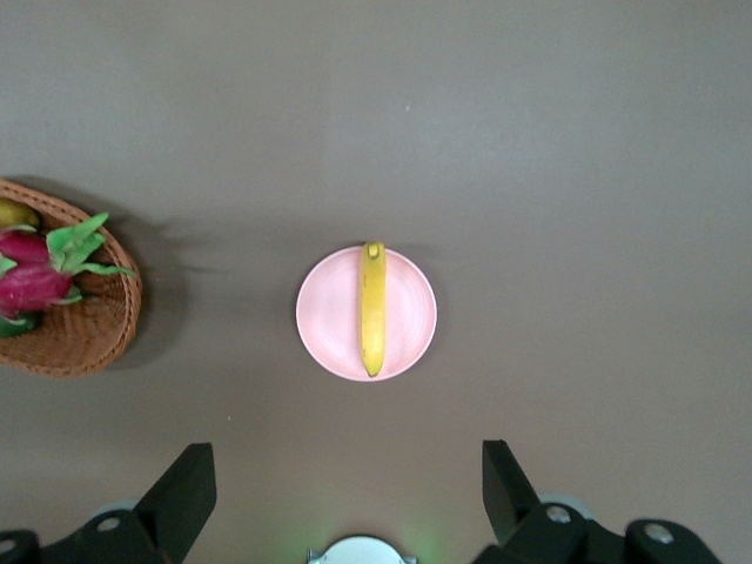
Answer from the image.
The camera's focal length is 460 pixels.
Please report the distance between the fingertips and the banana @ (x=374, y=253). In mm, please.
429
